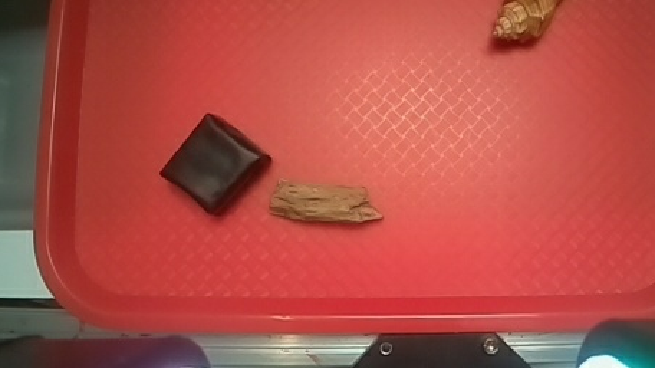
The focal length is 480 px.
Q1. If paint floods the photo upward from the bottom, does the black cube near (214, 163) stay clear of it longer than the tan shell?
A1. no

Q2. Compared with the right side of the image, does the left side show less or more of the tan shell?
A2. less

Q3. If this photo were flipped horizontally, which side would the black cube near (214, 163) be on, left or right?
A3. right

Q4. If a tape measure were stretched from the tan shell to the wood chip near (323, 204), which way would it unroll in the image, left or right?
A4. left

Q5. If a tool sweeps the black cube near (214, 163) rightward in the camera image, does the black cube near (214, 163) get closer to the wood chip near (323, 204)?
A5. yes

